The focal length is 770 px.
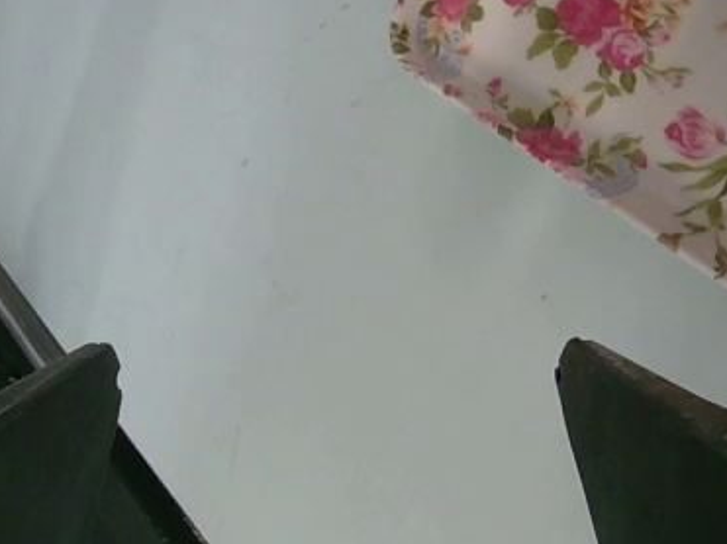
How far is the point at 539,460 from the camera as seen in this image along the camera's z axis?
309 mm

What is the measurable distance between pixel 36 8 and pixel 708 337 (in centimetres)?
48.3

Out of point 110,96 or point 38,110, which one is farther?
point 38,110

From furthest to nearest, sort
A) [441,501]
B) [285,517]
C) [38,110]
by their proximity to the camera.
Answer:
[38,110] → [285,517] → [441,501]

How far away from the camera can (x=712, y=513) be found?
3.59 inches

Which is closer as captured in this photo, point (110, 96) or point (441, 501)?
point (441, 501)

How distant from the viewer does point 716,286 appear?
0.877 ft

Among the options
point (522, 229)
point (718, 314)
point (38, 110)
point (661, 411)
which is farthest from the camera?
point (38, 110)

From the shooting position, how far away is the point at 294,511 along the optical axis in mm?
391

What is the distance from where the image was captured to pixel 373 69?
355 mm

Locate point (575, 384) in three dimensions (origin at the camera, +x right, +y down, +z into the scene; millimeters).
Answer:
(39, 21, 144)

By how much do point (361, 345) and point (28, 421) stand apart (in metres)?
0.26

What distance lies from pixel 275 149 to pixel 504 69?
13.2 centimetres

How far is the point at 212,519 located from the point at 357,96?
247 millimetres

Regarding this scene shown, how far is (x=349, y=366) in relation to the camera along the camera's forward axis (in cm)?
36.7

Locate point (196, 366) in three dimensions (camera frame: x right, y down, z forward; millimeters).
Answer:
(-95, 54, 434)

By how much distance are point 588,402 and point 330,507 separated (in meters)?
0.26

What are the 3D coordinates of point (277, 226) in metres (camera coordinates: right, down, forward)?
(-0.044, -0.024, 0.393)

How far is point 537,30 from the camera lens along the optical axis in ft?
0.99

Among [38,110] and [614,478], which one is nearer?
[614,478]

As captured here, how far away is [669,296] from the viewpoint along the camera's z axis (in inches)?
10.91

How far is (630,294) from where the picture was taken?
0.29 metres

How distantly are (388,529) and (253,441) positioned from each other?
0.09 m
